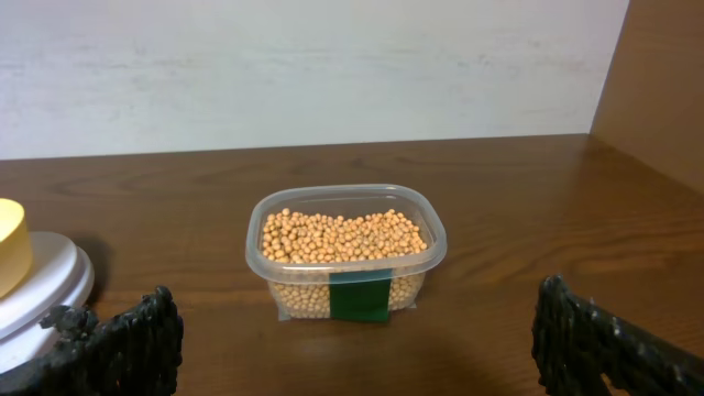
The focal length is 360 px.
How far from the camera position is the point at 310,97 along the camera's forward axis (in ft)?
1.910

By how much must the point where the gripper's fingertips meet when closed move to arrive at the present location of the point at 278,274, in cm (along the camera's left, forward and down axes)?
(5.0, 16.2, 2.2)

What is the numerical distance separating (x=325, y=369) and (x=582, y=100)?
678mm

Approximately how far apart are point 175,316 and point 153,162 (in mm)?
546

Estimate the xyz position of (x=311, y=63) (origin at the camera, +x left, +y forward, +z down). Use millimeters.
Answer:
(57, 556, -207)

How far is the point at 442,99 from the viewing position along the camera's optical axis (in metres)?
0.620

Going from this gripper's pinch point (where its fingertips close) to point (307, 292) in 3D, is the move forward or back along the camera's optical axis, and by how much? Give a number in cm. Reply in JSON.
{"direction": "forward", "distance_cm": 17.8}

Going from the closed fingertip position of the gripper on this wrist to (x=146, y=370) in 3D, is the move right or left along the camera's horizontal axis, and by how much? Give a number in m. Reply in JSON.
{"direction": "left", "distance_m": 0.047}

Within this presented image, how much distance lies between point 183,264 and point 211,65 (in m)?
0.320

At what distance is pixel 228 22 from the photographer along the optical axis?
510 mm

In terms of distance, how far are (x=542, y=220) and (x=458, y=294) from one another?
0.188 meters

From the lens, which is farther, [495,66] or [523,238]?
[495,66]

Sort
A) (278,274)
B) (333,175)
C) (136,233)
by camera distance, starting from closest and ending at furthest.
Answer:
(278,274) < (136,233) < (333,175)

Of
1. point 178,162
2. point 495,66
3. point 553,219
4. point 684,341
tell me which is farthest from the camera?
point 495,66

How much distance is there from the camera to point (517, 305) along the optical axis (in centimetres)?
32.5

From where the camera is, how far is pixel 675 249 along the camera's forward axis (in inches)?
15.80

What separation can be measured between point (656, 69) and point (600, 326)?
27.82 inches

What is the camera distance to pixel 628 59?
0.610 meters

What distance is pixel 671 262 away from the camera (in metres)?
0.383

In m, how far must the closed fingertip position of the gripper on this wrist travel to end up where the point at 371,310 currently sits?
0.209

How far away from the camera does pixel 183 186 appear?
0.500 m

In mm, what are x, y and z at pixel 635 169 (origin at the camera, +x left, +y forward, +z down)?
(-465, 572, -42)

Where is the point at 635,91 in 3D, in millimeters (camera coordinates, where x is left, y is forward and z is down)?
(-490, 603, -178)

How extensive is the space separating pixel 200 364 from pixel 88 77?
47.5cm

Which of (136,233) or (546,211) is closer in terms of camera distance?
(136,233)

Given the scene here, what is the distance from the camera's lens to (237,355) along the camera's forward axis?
10.81 inches

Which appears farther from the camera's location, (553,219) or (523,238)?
(553,219)
